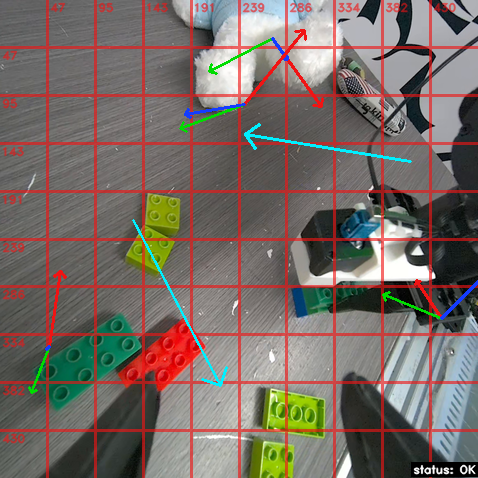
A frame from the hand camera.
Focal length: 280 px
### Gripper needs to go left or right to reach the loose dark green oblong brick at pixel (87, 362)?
Left.

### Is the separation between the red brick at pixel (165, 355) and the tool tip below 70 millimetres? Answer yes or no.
No.

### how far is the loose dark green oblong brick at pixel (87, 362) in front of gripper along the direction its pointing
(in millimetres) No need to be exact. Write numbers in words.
Seventy-nine millimetres.

